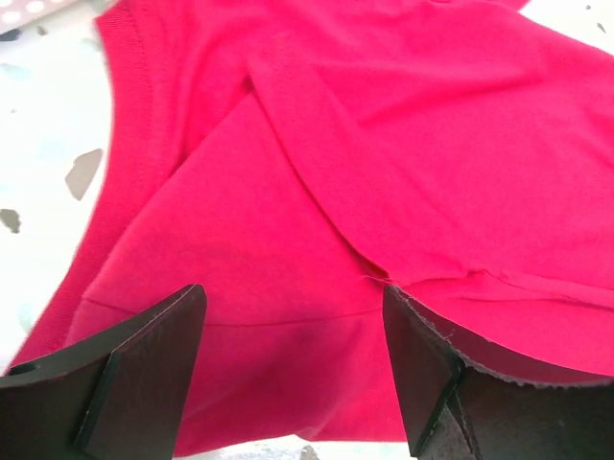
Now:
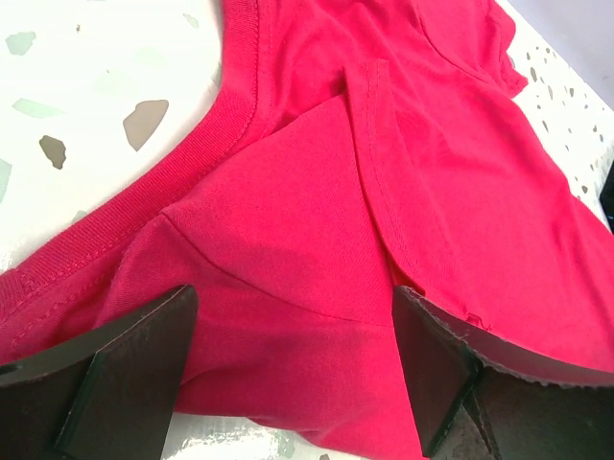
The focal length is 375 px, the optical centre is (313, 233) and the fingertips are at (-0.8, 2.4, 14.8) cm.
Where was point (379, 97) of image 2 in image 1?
[294, 75]
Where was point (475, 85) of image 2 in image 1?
[447, 9]
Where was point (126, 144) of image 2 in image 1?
[69, 197]
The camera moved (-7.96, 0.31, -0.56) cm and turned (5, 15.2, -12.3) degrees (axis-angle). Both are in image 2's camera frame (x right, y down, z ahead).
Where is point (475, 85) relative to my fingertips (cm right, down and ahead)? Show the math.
Same point in image 1: (447, 9)
Lens distortion: small
With the camera's turn undone = (447, 9) rotated by (-5, -15.2, 12.3) degrees = (375, 84)
Disparity in x = 375 - 475 = -100 px
Pixels from centre = 375 - 313 = 62 px
Depth = (focal length * move right - pixels from centre * move ahead) / disparity = (375 * (-7.96) - 62 * (-0.56)) / (-100) = (-2985 - (-34.72)) / (-100) = -2950.28 / (-100) = 29.5 cm
Right of the camera ≈ 12.9 cm
Down from the camera ≈ -11.7 cm
From the fingertips = (right, down, depth) - fingertips = (12.9, -11.7, 29.5) - (-0.8, 2.4, 14.8) = (13.7, -14.1, 14.7) cm
Between the fingers? no
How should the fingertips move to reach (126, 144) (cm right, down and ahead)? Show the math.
Same point in image 1: (69, 197)
Lens distortion: small
With the camera's turn undone = (69, 197) rotated by (-5, -15.2, 12.3) degrees = (-87, 149)
Disparity in x = -87 - 126 = -213 px
Pixels from centre = -87 - 313 = -400 px
Depth = (focal length * move right - pixels from centre * move ahead) / disparity = (375 * (-7.96) - (-400) * (-0.56)) / (-213) = (-2985 - 224) / (-213) = -3209 / (-213) = 15.1 cm
Right of the camera = (x - centre x) * depth / focal length = (126 - 313) * 15.1 / 375 = -7.5 cm
Down from the camera = (y - centre y) * depth / focal length = (144 - 233) * 15.1 / 375 = -3.6 cm
From the fingertips = (right, down, depth) - fingertips = (-7.5, -3.6, 15.1) - (-0.8, 2.4, 14.8) = (-6.7, -6.0, 0.3) cm
Between the fingers? no
